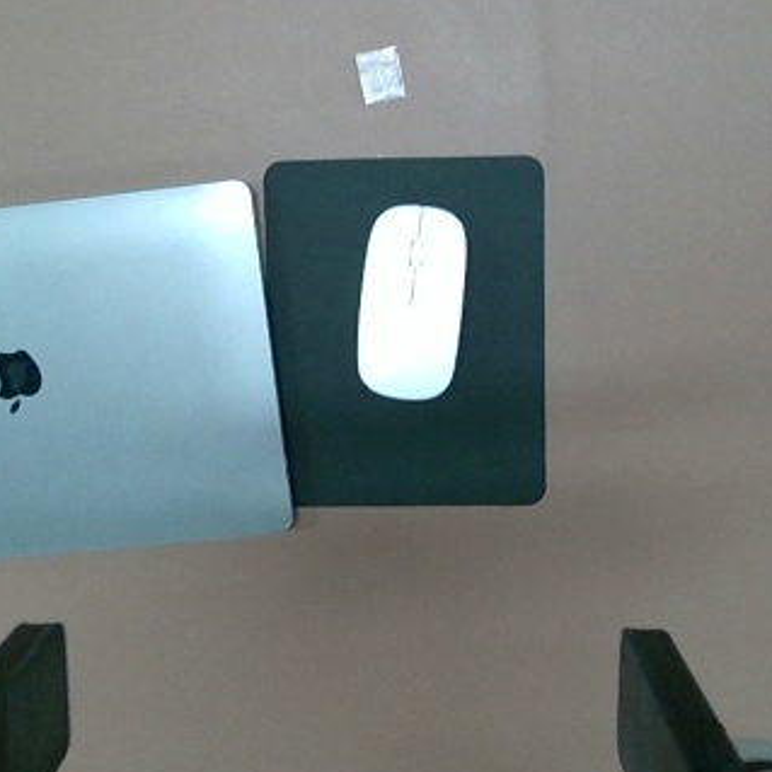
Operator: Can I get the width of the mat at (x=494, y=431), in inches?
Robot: Best guess: 6.2 in.
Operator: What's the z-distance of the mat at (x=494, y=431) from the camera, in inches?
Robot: I'd estimate 21.9 in.
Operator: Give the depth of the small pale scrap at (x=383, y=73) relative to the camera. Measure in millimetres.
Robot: 539 mm from the camera.
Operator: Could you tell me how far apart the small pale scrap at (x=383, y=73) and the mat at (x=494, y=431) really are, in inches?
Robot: approx 8.6 in
